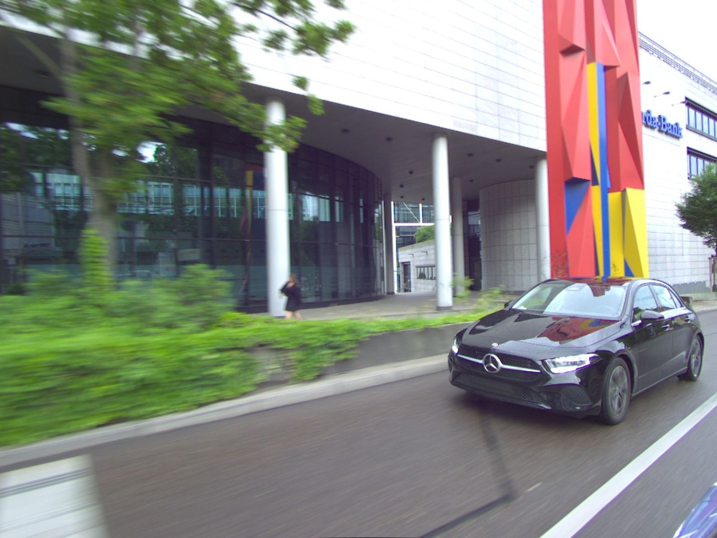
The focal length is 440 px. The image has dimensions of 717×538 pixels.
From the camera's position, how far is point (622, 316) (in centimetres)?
480

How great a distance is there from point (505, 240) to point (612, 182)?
13624 mm

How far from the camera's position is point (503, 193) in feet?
97.7

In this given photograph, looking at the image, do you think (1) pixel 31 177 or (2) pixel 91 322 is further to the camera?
(1) pixel 31 177

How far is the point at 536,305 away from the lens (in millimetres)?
6012

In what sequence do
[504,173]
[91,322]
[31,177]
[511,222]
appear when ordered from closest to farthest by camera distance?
[91,322]
[31,177]
[504,173]
[511,222]

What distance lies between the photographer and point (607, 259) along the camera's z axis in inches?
576

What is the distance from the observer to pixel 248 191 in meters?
17.2

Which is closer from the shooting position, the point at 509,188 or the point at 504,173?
the point at 504,173

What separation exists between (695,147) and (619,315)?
124ft

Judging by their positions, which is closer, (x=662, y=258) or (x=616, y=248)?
(x=616, y=248)

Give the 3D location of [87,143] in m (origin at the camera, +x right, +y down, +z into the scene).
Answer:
(-4.27, -1.91, 7.13)

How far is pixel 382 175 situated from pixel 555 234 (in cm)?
1454

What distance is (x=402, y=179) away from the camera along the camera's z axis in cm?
2830

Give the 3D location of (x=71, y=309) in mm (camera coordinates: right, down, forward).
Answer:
(-4186, 568, 6653)

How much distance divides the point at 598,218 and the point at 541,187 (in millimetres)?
8466

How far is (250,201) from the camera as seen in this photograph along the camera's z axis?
1737 centimetres

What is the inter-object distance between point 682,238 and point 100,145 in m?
36.3

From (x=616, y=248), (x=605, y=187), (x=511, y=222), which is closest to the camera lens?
(x=605, y=187)

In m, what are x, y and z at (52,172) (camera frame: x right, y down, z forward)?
(-9.04, -2.74, 13.42)

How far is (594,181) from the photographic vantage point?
49.5 feet

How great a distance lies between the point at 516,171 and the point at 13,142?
24.1 meters

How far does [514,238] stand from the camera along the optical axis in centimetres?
2931
